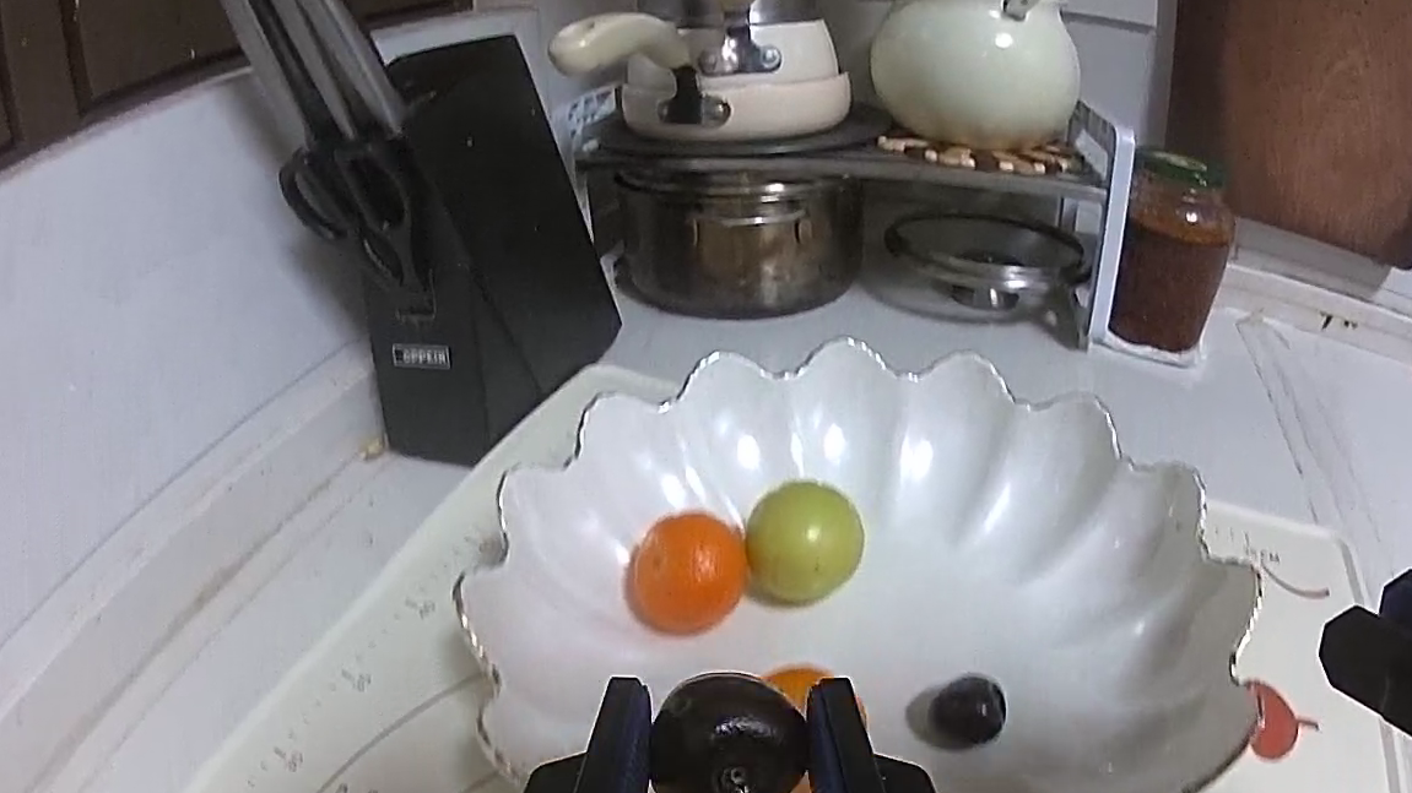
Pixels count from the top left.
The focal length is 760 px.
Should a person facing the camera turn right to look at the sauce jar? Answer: no
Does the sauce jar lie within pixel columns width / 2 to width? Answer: yes
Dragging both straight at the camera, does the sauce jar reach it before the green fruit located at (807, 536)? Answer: no
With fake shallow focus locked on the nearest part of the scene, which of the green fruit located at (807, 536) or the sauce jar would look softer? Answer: the sauce jar
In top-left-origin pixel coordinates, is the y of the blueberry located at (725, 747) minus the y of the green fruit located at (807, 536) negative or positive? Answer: positive
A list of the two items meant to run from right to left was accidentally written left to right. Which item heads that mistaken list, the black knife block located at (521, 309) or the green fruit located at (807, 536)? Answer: the black knife block
